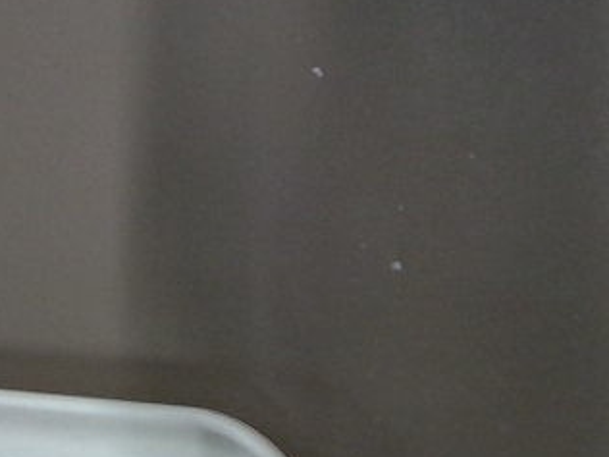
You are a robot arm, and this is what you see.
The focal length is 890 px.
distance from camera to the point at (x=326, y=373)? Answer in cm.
roughly 20.8 cm
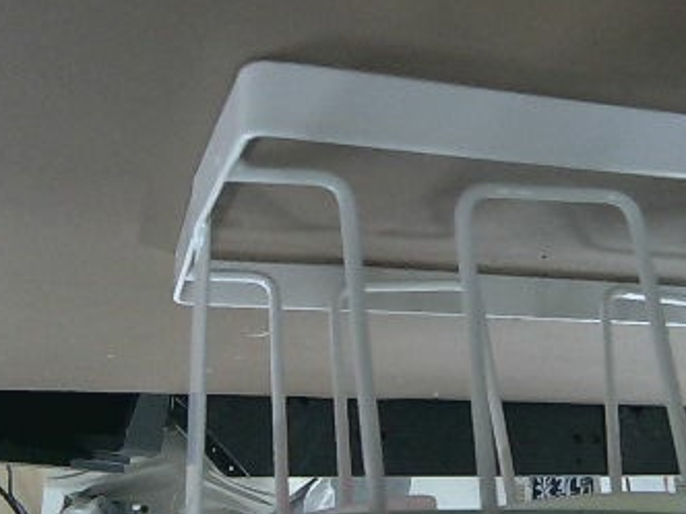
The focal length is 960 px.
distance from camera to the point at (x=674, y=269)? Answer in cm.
roughly 30.7 cm
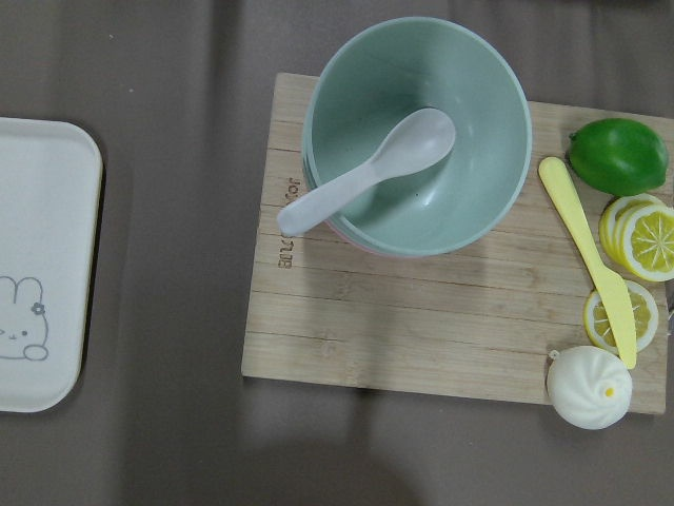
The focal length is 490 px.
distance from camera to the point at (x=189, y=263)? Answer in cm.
roughly 38.8 cm
